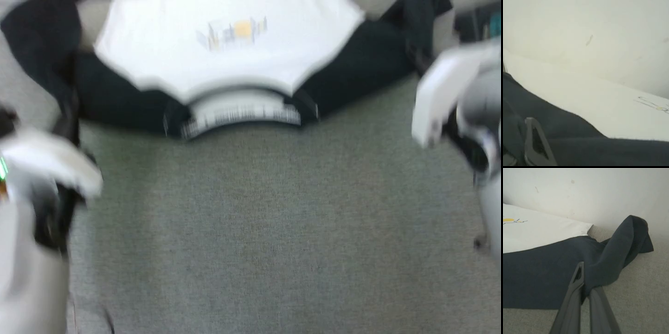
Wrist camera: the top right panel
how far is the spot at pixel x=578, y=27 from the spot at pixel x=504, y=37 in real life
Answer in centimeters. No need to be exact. ~13 centimeters
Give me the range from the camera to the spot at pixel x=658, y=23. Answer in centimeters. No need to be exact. ~41 centimeters
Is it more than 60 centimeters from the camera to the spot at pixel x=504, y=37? no
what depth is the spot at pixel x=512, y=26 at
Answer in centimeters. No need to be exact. ~37 centimeters
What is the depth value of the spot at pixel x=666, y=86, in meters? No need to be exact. ~0.53 meters
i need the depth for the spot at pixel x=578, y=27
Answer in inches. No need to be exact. ~15 inches
